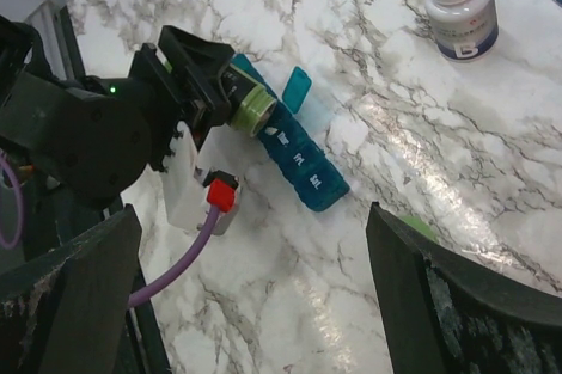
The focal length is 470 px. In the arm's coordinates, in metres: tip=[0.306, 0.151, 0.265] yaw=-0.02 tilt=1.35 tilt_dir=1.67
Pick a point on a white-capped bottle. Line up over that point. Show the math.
White-capped bottle: at (460, 6)
Spot straight below the gripper: (413, 317)
Gap right in the image ~ 0.080 m
Gap up in the image ~ 0.207 m
Image right, in the arm's axes = (cos(yaw), sin(yaw)) = (cos(-0.02), sin(-0.02)) = (1.000, -0.020)
Image up, in the arm's axes = (-sin(yaw), cos(yaw)) = (0.020, 1.000)
Move = gap right * image right + gap up * image up = 0.080 * (1.000, -0.020) + 0.207 * (0.020, 1.000) = (0.084, 0.205) m
Goal = tip + move = (0.306, 0.151) + (0.084, 0.205) = (0.390, 0.356) m
Length of the move = sqrt(0.084**2 + 0.205**2) = 0.222 m
Already lined up (within 0.02 m)? 0.222 >= 0.02, so no
